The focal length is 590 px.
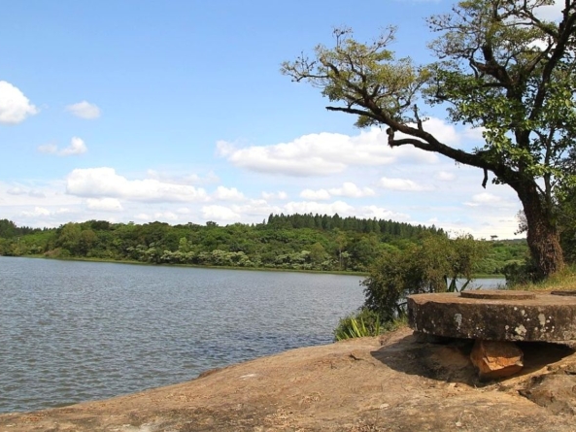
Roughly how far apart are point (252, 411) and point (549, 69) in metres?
15.6

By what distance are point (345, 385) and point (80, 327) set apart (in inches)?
837

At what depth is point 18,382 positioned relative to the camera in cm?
1663

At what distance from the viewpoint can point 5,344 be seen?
22.2 meters

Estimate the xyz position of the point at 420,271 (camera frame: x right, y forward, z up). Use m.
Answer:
(5.39, 23.72, -2.26)

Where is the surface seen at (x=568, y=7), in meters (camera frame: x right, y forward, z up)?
(8.56, 17.64, 6.37)

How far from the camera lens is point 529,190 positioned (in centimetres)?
1918

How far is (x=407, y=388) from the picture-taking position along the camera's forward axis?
28.4ft

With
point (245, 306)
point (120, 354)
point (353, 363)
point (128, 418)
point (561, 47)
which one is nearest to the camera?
point (128, 418)

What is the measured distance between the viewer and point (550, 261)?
1933 cm

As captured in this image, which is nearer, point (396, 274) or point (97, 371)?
point (97, 371)

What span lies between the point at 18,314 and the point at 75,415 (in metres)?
25.4

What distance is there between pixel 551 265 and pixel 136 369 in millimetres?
14091

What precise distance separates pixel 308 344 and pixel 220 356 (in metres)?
4.90

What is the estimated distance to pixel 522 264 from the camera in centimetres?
2757

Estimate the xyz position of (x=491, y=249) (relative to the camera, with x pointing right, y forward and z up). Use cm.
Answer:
(916, 2617, -149)

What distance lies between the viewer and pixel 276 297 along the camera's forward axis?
165 ft

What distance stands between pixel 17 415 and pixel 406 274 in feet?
58.4

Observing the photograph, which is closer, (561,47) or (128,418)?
(128,418)

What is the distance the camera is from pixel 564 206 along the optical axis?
1847cm

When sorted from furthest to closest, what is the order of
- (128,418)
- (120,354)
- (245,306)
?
(245,306) > (120,354) > (128,418)

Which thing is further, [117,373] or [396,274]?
[396,274]

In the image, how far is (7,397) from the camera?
15095 mm
